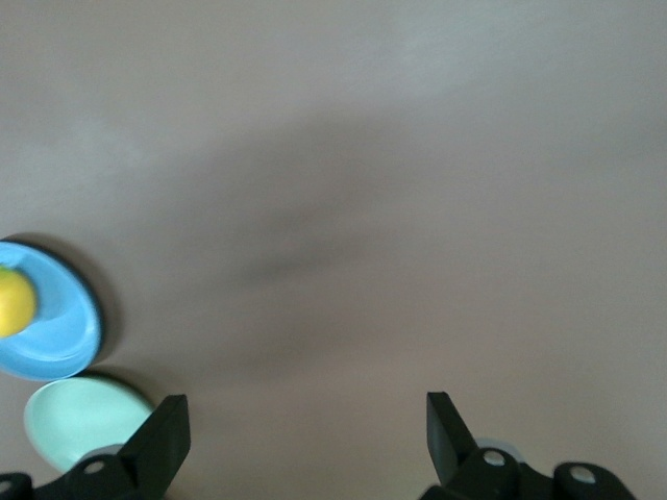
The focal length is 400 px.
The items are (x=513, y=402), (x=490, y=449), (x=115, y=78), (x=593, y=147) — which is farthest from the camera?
(x=513, y=402)

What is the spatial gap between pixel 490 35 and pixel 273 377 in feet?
1.500

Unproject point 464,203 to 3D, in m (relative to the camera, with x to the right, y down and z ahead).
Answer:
(0.134, -0.050, 0.422)

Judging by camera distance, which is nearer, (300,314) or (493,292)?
(493,292)

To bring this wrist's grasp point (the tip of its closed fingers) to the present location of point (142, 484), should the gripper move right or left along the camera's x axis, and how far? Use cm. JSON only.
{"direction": "left", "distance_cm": 4.4}

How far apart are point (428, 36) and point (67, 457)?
2.472 ft

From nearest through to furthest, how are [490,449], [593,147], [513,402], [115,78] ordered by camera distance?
[490,449] < [593,147] < [115,78] < [513,402]

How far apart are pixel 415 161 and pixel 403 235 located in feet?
0.264

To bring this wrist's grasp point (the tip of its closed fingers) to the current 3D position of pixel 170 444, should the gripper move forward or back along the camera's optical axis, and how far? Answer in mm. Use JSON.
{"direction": "back", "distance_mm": 33}

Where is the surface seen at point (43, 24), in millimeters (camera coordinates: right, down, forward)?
(-295, -229, 403)

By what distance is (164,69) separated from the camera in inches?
15.96

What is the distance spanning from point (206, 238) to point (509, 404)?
0.426 m

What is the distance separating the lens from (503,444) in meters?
0.530

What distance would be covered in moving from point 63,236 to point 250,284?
0.782 ft

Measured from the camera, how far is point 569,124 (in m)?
0.384

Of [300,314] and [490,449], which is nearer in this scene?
[490,449]

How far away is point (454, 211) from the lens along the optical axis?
0.426 meters

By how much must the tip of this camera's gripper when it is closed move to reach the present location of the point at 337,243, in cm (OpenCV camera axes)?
(1.2, -6.9, 28.9)

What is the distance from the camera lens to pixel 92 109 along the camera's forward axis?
42.8 cm

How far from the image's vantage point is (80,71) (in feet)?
1.362

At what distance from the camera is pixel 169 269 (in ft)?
1.602

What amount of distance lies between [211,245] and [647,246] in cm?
47.5

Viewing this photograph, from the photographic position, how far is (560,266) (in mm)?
435

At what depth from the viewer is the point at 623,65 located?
1.187ft

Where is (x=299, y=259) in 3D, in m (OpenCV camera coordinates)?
(-0.042, 0.009, 0.465)

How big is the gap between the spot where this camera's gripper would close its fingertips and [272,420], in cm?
43.7
